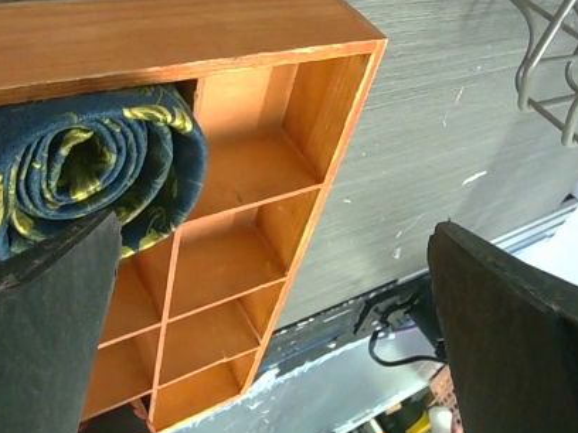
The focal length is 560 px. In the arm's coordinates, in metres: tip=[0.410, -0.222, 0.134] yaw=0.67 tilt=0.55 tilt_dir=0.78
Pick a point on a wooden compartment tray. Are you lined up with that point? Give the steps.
Wooden compartment tray: at (112, 45)
Where the gripper would land: (168, 79)
Offset right in the image ≈ -0.012 m
Offset up in the image ≈ 0.009 m
Image right, in the arm's axes = (cos(yaw), sin(yaw)) = (cos(0.67), sin(0.67)) = (0.784, 0.621)
Image up, in the arm's axes = (-sin(yaw), cos(yaw)) = (-0.621, 0.784)
Move = offset right × image right + offset up × image up = -0.012 × (0.784, 0.621) + 0.009 × (-0.621, 0.784) = (-0.015, 0.000) m
Goal = tip + move = (0.410, -0.222) + (-0.015, 0.000) = (0.395, -0.222) m
Length of the move = √((-0.015)² + 0.000²) = 0.015 m
Lined up (within 0.02 m)? 0.015 < 0.02, so yes
